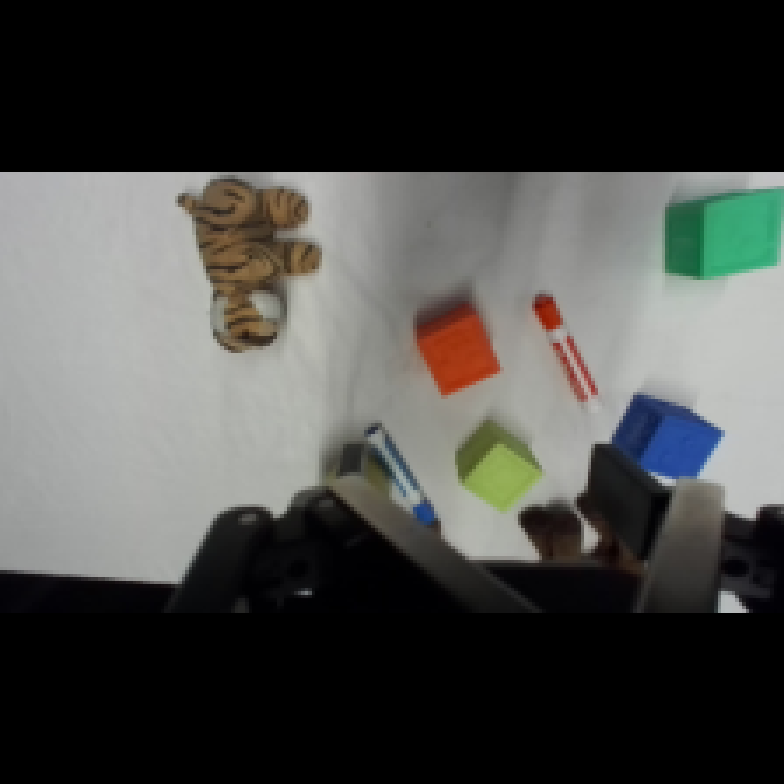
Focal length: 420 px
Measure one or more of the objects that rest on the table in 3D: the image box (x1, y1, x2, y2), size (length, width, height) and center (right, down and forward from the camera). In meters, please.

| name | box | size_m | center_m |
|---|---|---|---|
| brown plush toy | [178, 178, 322, 354] | [0.127, 0.095, 0.075] | [-0.110, -0.106, 0.350] |
| green block | [458, 420, 542, 511] | [0.063, 0.063, 0.054] | [0.102, 0.067, 0.417] |
| blue marker | [364, 424, 438, 525] | [0.131, 0.021, 0.016] | [0.011, 0.090, 0.449] |

